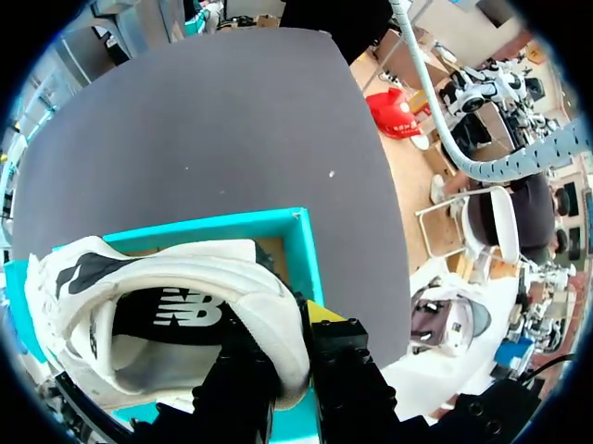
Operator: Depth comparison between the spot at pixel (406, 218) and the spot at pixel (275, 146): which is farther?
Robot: The spot at pixel (406, 218) lies farther out.
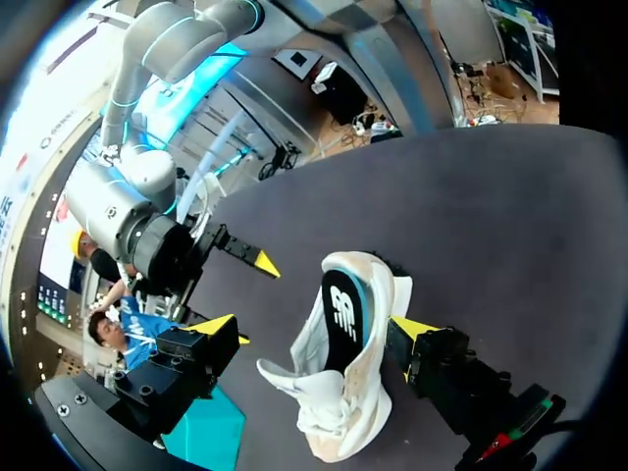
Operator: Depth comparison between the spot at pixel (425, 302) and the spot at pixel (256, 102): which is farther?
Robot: The spot at pixel (256, 102) lies farther out.
